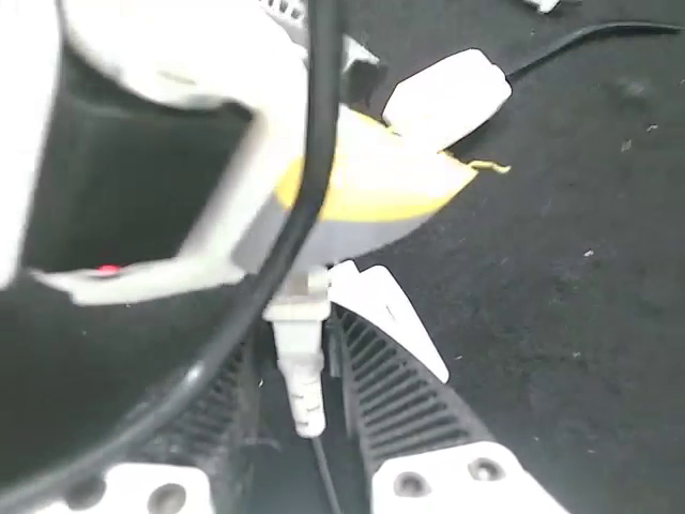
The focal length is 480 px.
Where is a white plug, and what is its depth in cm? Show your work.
Position in the image: (443, 102)
Opposite edges: (427, 67), (467, 134)
Size in pixels = sqrt((467 - 427)^2 + (134 - 67)^2) = 78 px
Real size ≈ 3.2 cm
Distance = focal length * real size / size in pixels = 480 * 3.2 / 78 = 19.7 cm
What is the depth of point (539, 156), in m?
0.222
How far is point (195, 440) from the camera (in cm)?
8.3
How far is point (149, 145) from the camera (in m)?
0.066
